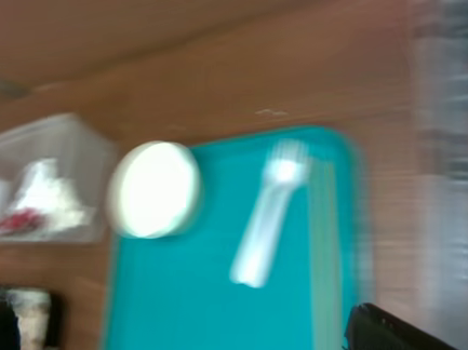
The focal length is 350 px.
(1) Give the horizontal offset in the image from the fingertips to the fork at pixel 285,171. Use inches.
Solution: Right: 4.3 in.
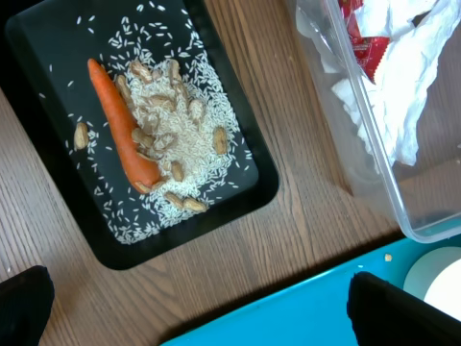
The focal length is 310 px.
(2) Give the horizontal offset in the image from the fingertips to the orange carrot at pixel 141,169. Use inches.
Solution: Left: 2.3 in.
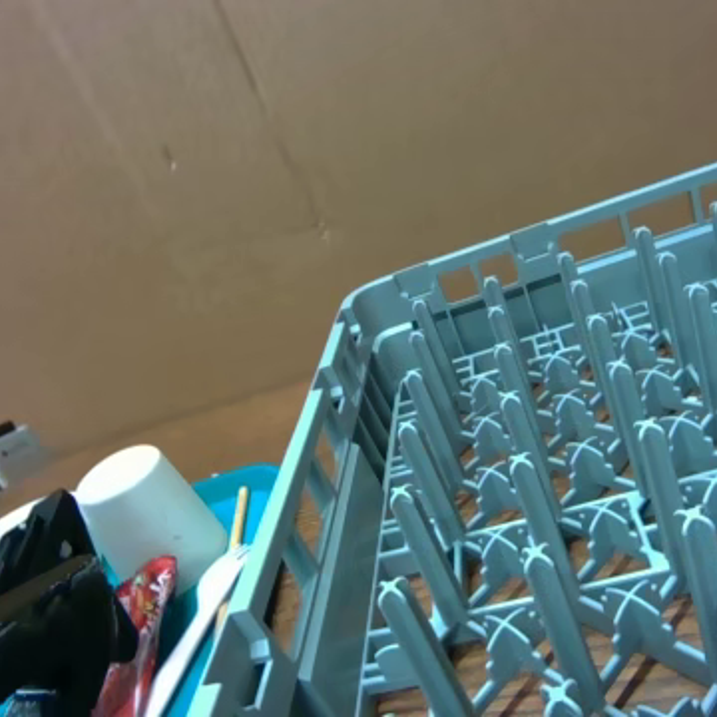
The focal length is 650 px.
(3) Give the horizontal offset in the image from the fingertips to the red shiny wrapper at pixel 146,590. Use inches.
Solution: Left: 6.3 in.
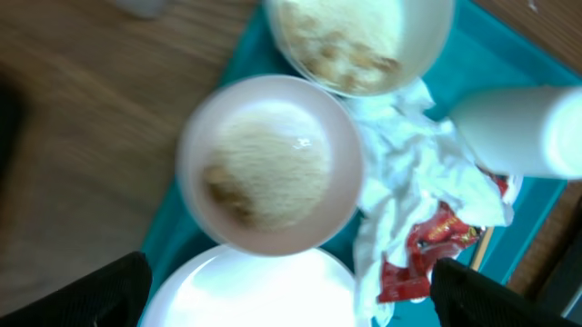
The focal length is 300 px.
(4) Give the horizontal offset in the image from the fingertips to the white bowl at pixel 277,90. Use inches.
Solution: Left: 0.4 in.
